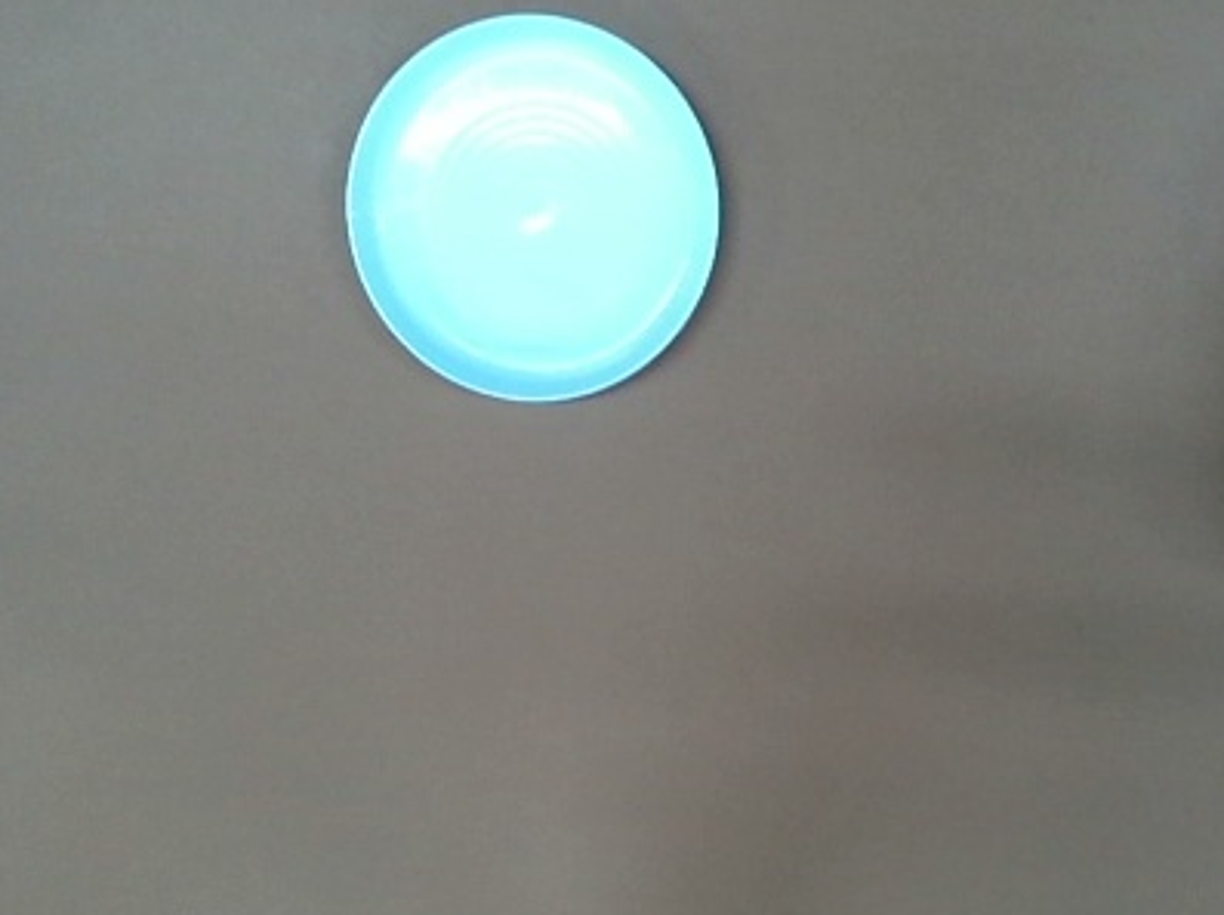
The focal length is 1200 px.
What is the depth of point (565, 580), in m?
0.656
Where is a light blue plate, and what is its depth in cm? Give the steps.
Position in the image: (531, 198)
Edges: (531, 16), (531, 398)
Apparent size = 398 − 16 = 382 px
Real size ≈ 18.4 cm
Depth = focal length × real size / apparent size = 1200 × 18.4 / 382 = 57.8 cm
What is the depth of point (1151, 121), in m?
0.583
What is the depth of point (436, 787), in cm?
69.2
